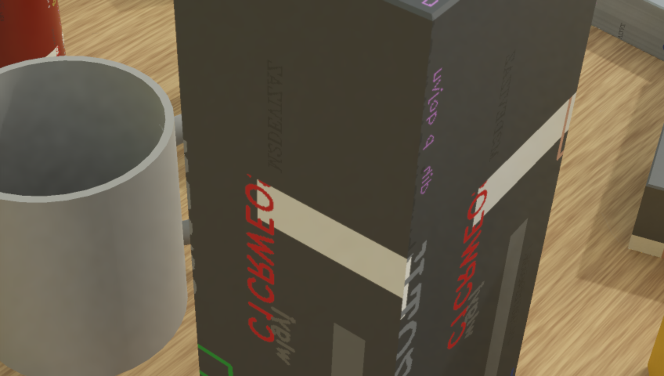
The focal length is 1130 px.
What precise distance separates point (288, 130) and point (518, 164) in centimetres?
6.6

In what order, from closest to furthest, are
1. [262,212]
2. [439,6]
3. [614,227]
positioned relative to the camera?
[439,6]
[262,212]
[614,227]

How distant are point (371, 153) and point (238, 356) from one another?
10.2 cm

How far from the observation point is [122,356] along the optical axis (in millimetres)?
413

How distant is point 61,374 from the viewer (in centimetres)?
41.1

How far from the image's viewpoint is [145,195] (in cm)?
37.5

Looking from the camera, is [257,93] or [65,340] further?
[65,340]

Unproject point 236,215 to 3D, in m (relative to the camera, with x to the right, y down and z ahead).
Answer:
(-0.024, 0.007, 0.278)

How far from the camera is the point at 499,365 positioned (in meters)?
0.350

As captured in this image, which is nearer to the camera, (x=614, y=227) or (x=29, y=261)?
(x=29, y=261)

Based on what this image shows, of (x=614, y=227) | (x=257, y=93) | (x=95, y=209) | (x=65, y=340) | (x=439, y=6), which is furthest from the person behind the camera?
(x=614, y=227)

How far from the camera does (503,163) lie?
272mm

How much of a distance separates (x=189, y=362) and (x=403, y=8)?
245mm

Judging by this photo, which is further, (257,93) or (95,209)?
(95,209)

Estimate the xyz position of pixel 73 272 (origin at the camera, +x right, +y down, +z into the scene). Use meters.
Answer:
(-0.086, 0.028, 0.377)

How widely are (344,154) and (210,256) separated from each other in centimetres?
6.9

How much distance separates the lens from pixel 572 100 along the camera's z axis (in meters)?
0.296

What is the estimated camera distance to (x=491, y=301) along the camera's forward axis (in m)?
0.313

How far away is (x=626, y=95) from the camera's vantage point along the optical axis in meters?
0.559

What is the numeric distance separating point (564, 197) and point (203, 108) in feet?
0.893

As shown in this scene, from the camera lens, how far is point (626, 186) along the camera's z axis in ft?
1.665

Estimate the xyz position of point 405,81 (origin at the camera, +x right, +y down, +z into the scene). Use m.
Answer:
(0.014, -0.021, 0.219)

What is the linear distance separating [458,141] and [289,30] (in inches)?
1.72
